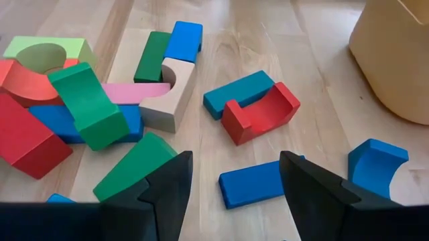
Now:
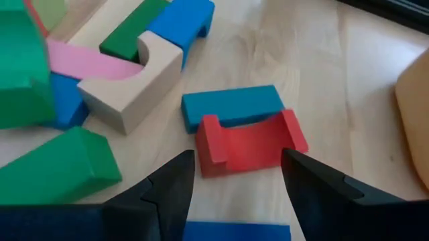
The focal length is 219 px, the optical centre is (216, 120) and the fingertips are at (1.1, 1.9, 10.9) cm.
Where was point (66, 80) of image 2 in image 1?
[127, 107]
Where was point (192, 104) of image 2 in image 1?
[212, 98]
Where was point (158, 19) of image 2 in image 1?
[169, 47]
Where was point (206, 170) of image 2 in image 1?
[237, 140]
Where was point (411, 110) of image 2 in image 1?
[364, 58]
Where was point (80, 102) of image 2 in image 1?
[140, 118]
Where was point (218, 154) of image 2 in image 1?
[245, 124]
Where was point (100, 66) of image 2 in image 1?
[142, 91]
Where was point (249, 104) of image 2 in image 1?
[251, 88]
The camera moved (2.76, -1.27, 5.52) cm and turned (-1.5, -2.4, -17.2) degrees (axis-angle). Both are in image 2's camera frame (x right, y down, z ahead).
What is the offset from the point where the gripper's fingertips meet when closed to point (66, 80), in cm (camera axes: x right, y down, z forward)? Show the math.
Same point in image 1: (127, 107)
Lens distortion: small
Corrected for the turn = (127, 107) rotated by (1.5, 2.4, 17.2) degrees = (146, 77)
Parallax in x = 146 - 66 = 80 px
Pixels from centre = 146 - 216 = -70 px
Depth = (focal length × move right - pixels from centre × move ahead) / parallax = (219 × 2.76 - (-70) × 5.52) / 80 = (604.44 - (-386.4)) / 80 = 990.84 / 80 = 12.4 cm
Right of the camera = (x - centre x) × depth / focal length = (66 - 216) × 12.4 / 219 = -8.5 cm
Down from the camera = (y - centre y) × depth / focal length = (80 - 120) × 12.4 / 219 = -2.3 cm
From the fingertips = (right, down, depth) - fingertips = (-8.5, -2.3, 12.4) - (1.1, 1.9, 10.9) = (-9.6, -4.2, 1.5) cm
Would the fingertips close on that exact spot? no
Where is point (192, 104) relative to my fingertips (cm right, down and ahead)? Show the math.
Same point in image 1: (212, 98)
Lens distortion: small
Corrected for the turn = (212, 98) rotated by (1.5, 2.4, 17.2) degrees = (229, 93)
Parallax in x = 229 - 192 = 37 px
Pixels from centre = 229 - 216 = 13 px
Depth = (focal length × move right - pixels from centre × move ahead) / parallax = (219 × 2.76 - 13 × 5.52) / 37 = (604.44 - 71.76) / 37 = 532.68 / 37 = 14.4 cm
Right of the camera = (x - centre x) × depth / focal length = (192 - 216) × 14.4 / 219 = -1.6 cm
Down from the camera = (y - centre y) × depth / focal length = (104 - 120) × 14.4 / 219 = -1.1 cm
From the fingertips = (right, down, depth) - fingertips = (-1.6, -1.1, 14.4) - (1.1, 1.9, 10.9) = (-2.7, -3.0, 3.5) cm
Would the fingertips close on that exact spot? no
